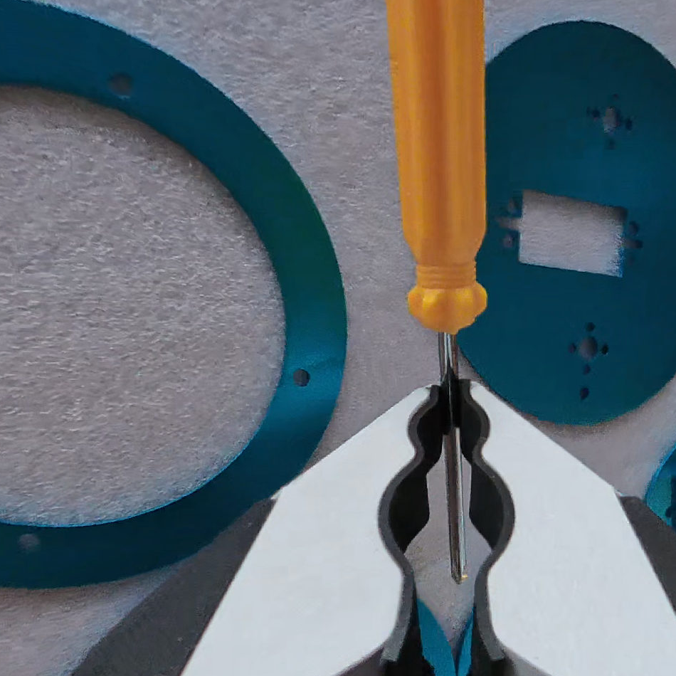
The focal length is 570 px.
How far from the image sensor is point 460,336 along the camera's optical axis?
16.7cm

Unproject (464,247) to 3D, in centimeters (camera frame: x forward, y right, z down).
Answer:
(12.2, 2.8, -1.7)

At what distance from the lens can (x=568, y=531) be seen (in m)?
0.079

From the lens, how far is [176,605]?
0.078 meters

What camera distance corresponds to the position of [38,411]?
0.141 m

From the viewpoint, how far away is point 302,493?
3.82 inches

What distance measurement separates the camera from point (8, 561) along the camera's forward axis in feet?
0.453

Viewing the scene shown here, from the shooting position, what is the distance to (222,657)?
0.069 m

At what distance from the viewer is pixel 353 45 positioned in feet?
0.521

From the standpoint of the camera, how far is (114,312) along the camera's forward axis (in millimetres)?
145
